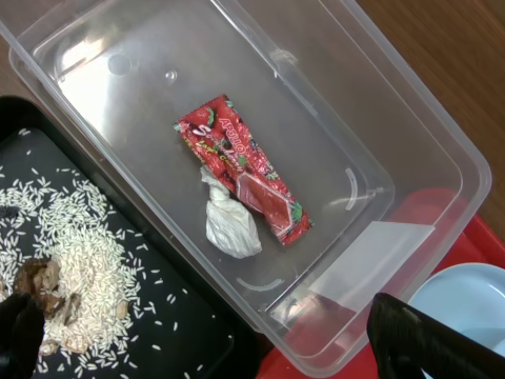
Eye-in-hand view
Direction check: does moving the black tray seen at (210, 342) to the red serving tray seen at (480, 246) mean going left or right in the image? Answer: right
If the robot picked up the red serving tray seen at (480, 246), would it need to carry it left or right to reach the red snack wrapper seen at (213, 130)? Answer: left
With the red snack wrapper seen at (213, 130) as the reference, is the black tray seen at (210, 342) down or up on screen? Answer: down
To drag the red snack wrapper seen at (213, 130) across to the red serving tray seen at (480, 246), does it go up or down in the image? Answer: down
